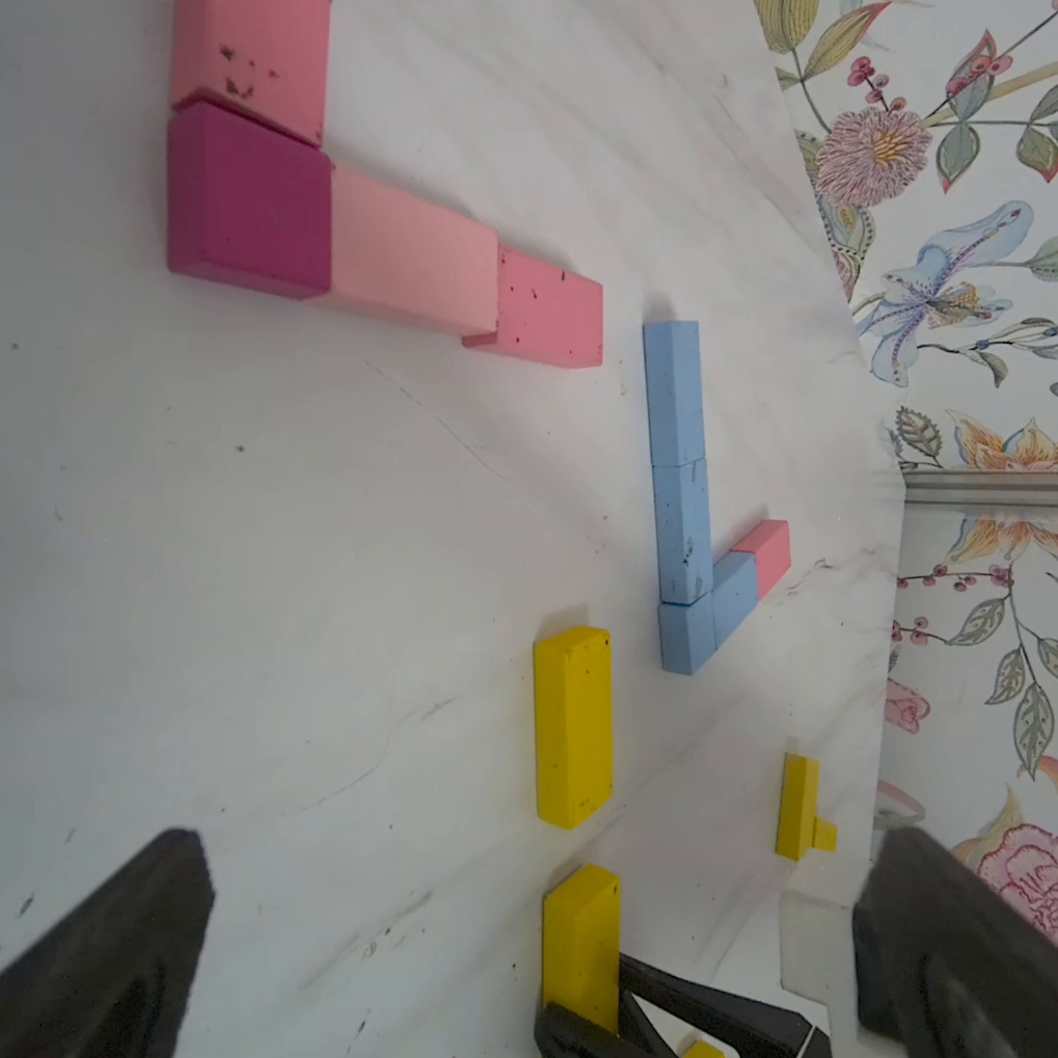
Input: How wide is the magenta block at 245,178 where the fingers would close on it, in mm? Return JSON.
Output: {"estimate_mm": 33}
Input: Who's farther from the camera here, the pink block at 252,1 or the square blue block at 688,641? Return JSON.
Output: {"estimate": "square blue block"}
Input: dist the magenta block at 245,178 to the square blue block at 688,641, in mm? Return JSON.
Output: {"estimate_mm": 251}
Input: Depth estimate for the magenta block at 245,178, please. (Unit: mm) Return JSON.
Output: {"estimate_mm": 144}
